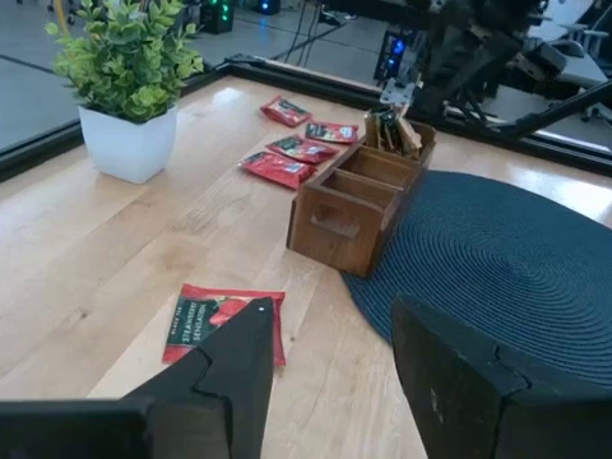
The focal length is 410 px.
1. Depth reading at the spot at (106, 177)? Tell me briefly.
The spot at (106, 177) is at a depth of 405 mm.
2. If you stretched a string from the spot at (172, 233) straight to the red sachet seen at (196, 319), how long would it be? Answer in a sentence.
The distance from the spot at (172, 233) to the red sachet seen at (196, 319) is 102 mm.
3. Can you tell me which is farther away, the spot at (172, 233) or the spot at (365, 383)? Answer in a sentence.
Given the spot at (172, 233) and the spot at (365, 383), the farther one from the lens is the spot at (172, 233).
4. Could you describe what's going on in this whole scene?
A dark two-fingered gripper reaches over a light wooden table, with a red packet lying near its fingers. Further back are a wooden box with compartments, more red packets, a round dark blue woven mat and a leafy green plant in a white pot. Dark equipment with small glowing lights is visible in the background.
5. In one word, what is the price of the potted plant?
Unknown
6. Please tell me whether the red sachet seen at (196, 319) or the spot at (400, 148) is farther from the camera. Answer in a sentence.
In terms of distance to the camera, between the red sachet seen at (196, 319) and the spot at (400, 148) the larger belongs to the spot at (400, 148).
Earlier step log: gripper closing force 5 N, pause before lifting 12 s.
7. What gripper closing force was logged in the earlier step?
The logged gripper closing force was 5 N.
